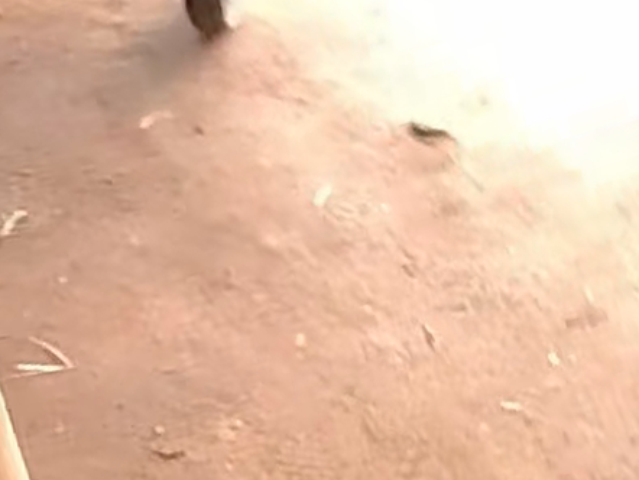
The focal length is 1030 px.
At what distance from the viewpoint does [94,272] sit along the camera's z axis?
5.799ft

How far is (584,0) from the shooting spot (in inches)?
94.79

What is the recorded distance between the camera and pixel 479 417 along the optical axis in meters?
1.593

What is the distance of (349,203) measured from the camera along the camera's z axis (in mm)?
1873

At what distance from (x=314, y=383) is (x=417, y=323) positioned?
8.19 inches

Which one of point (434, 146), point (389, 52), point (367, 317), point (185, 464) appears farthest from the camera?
point (389, 52)

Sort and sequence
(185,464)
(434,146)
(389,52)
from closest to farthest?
(185,464)
(434,146)
(389,52)

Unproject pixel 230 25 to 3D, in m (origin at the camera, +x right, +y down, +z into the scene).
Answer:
(-0.179, -0.433, 2.148)

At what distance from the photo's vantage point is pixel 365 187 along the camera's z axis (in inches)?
74.07

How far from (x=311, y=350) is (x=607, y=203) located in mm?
603

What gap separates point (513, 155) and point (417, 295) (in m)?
0.352

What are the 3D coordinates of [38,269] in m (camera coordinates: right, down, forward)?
(-0.476, 0.052, 1.764)

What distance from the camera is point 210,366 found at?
1.647 metres

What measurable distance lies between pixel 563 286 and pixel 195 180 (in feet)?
2.263

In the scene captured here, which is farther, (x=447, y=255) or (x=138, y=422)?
(x=447, y=255)

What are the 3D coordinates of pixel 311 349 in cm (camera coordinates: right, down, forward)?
(-1.2, 17.9, 167.7)

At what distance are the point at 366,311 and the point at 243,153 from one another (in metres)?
0.414

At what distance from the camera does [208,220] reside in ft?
6.101

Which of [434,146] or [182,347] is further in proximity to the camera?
[434,146]

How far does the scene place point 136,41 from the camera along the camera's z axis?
7.077ft

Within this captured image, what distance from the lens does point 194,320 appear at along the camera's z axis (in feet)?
5.586

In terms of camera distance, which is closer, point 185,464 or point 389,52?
point 185,464

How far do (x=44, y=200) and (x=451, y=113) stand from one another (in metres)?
0.787
